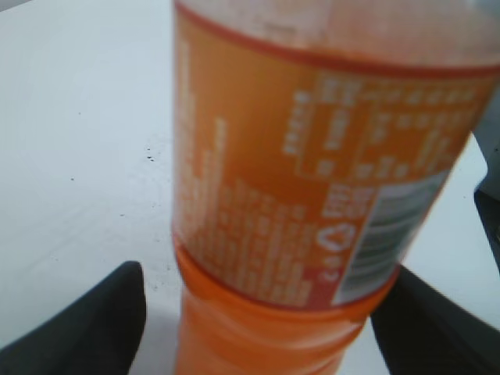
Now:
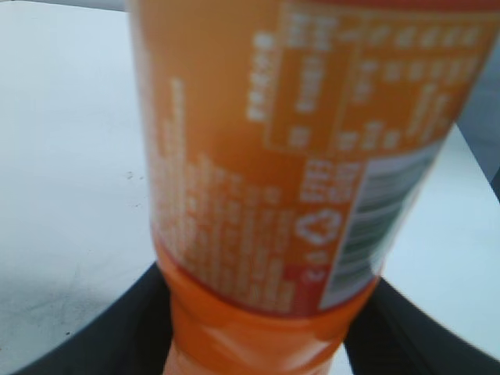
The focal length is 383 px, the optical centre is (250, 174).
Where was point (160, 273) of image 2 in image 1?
on the gripper
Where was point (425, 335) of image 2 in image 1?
on the gripper
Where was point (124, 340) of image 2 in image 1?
on the gripper
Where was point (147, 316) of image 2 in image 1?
on the gripper
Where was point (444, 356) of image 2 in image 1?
on the gripper
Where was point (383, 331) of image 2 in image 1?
on the gripper
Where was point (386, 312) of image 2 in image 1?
on the gripper
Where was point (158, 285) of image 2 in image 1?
on the gripper
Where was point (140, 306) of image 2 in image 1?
on the gripper
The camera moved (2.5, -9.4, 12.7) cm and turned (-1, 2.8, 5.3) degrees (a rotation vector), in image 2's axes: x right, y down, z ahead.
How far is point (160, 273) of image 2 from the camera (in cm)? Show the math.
In image 1: it moves with the camera, so can't triangulate
Depth ≈ 10.7 cm
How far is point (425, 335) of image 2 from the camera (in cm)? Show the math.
In image 1: it moves with the camera, so can't triangulate
Depth ≈ 7.8 cm
